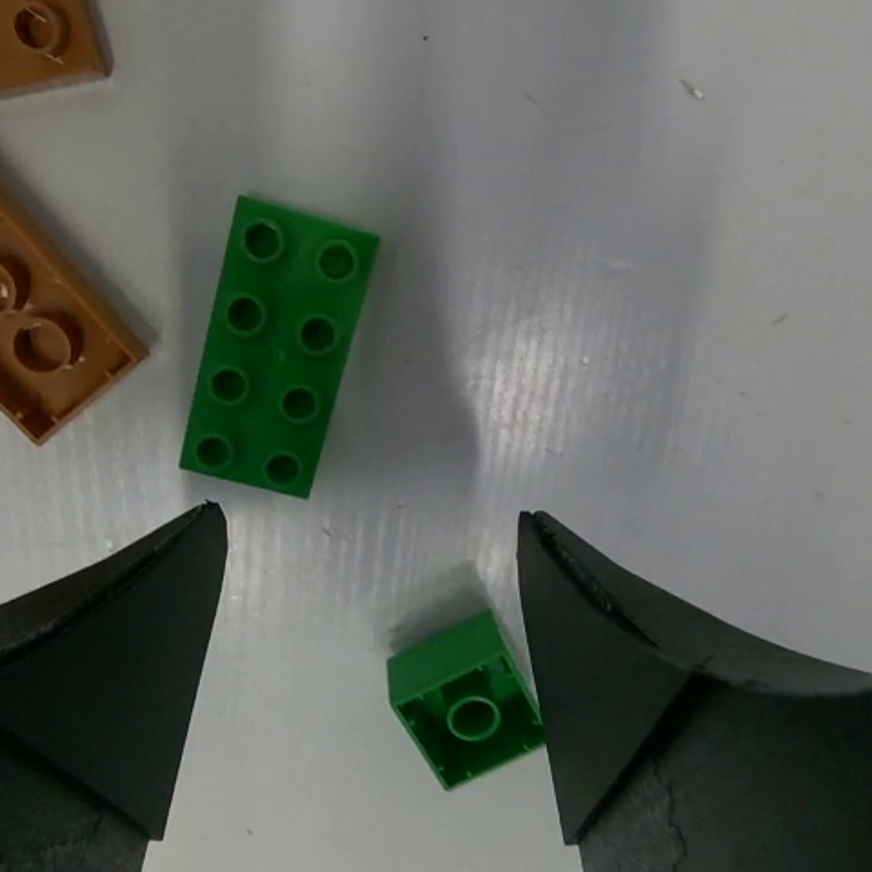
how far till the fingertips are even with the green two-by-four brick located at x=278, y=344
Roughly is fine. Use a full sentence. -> Only counting the approach direction, the green two-by-four brick located at x=278, y=344 is forward of the fingertip plane by 4 centimeters.
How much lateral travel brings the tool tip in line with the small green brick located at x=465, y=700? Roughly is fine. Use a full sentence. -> The horizontal offset in the image from the tool tip to the small green brick located at x=465, y=700 is 2 centimeters to the right.
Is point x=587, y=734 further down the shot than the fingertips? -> Yes.
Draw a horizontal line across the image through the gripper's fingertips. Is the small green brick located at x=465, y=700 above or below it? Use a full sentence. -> The small green brick located at x=465, y=700 appears below the gripper's fingertips in the image.
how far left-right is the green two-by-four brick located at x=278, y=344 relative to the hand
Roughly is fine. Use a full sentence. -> The left/right displacement of the green two-by-four brick located at x=278, y=344 relative to the tool tip is 2 centimeters to the left.
